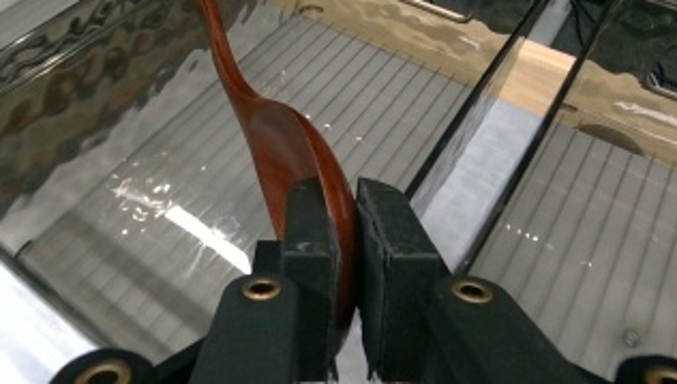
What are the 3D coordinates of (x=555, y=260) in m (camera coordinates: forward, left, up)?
(0.232, -0.102, -0.032)

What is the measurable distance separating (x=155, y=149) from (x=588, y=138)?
247 millimetres

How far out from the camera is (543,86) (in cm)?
28.8

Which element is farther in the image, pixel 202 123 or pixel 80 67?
pixel 202 123

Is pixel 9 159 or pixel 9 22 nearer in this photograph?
pixel 9 159

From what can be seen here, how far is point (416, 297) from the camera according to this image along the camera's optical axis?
0.075 meters

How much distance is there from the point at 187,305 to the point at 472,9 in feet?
0.754

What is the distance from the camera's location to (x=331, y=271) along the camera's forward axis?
0.074 meters

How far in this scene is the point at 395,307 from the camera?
75mm

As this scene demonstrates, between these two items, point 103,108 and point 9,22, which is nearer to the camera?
point 103,108

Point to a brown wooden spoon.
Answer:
[275, 144]

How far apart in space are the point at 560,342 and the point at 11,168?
0.248 meters

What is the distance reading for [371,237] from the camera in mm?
82

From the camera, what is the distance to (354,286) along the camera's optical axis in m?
0.088

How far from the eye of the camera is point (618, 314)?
220 millimetres

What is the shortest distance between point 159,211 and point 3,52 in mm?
98

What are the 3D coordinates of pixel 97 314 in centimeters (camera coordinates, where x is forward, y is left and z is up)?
(19.8, 10.7, -5.4)

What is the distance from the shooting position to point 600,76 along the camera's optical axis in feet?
0.891
